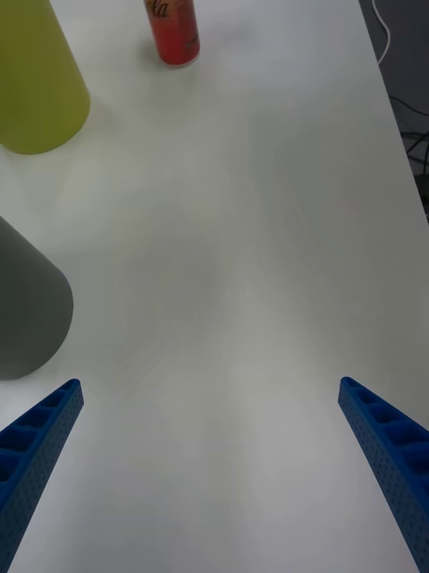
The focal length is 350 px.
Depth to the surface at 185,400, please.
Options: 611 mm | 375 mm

375 mm

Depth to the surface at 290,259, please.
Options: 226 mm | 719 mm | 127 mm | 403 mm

403 mm

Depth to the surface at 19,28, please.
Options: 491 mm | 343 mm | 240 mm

343 mm

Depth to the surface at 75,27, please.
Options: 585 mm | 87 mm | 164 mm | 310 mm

585 mm

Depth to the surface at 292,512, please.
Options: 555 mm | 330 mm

330 mm

